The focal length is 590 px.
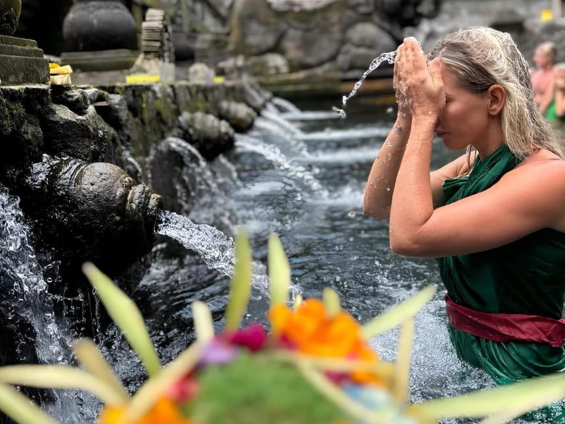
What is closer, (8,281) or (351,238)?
(8,281)

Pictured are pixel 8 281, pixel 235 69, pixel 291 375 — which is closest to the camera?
pixel 291 375

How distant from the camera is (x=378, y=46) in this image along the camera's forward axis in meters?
19.6

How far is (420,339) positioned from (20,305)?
1.52 metres

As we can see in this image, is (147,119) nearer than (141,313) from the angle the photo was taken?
No

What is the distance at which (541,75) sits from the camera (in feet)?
30.2

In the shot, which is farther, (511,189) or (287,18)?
(287,18)

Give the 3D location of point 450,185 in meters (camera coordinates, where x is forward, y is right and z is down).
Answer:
(2.08, 0.59, -0.09)

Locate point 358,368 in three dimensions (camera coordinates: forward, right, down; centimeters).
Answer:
(62, 8, 16)

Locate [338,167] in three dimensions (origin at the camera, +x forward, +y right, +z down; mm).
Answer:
(7193, 684, -535)

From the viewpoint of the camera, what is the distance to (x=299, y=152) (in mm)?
8351

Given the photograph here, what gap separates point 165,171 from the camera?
5113mm

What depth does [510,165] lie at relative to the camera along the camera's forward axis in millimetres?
1793

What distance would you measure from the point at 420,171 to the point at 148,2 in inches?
409

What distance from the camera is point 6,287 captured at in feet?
7.09

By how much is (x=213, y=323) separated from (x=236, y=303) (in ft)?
7.27

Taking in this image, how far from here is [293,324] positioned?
2.10ft

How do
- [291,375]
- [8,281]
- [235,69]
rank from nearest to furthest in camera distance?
[291,375], [8,281], [235,69]

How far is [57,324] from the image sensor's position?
2413 millimetres

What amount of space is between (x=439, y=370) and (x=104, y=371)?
1.60 meters

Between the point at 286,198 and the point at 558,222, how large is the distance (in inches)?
158

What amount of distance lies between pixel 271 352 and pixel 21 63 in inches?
99.4

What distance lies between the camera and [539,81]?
9190 millimetres
